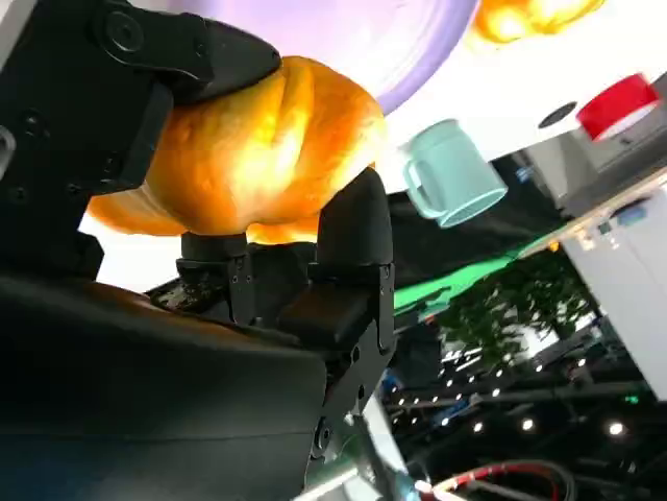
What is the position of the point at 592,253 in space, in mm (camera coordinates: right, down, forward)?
(1468, -7, 2299)

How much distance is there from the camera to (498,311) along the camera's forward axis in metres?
4.185

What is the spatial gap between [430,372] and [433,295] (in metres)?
2.730

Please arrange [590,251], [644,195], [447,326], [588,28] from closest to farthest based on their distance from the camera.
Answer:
[588,28] → [644,195] → [590,251] → [447,326]

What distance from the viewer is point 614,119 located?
0.557 metres

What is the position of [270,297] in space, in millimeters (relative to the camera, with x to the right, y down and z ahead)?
(-130, 89, 836)

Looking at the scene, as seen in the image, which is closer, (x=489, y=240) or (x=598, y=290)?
(x=489, y=240)

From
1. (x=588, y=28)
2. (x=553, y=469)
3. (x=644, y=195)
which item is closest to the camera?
(x=588, y=28)

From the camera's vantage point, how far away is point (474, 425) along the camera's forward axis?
13.675 ft

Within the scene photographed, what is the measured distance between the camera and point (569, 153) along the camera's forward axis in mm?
2002

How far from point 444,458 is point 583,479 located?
5.003 ft

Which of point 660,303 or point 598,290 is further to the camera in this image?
point 598,290

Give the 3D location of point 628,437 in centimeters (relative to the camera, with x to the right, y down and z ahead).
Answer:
(215.3, 134.1, 294.8)

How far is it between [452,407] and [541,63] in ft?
14.783

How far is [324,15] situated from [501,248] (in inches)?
34.68

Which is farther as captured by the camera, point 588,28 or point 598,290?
point 598,290

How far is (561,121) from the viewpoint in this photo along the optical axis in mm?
603

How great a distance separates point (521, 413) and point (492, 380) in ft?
1.437

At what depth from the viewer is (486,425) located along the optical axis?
412.1 centimetres

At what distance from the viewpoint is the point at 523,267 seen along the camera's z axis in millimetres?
4119

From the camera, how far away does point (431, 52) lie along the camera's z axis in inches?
10.84

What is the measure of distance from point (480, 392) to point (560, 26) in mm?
4577

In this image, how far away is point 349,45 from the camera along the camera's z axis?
26.2cm
